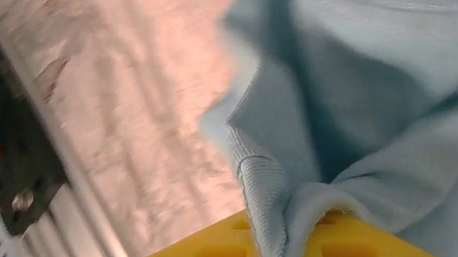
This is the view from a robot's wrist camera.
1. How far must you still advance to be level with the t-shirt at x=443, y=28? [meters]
approx. 0.039 m
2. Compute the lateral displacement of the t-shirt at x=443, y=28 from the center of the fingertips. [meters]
0.046 m right
